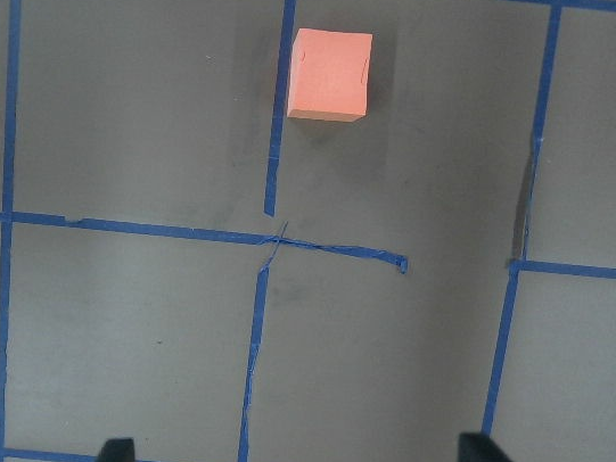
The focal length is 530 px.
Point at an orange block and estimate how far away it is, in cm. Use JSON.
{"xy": [328, 74], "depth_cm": 42.1}
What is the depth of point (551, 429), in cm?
52.7
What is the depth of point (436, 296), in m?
0.508
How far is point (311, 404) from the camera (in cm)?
52.6
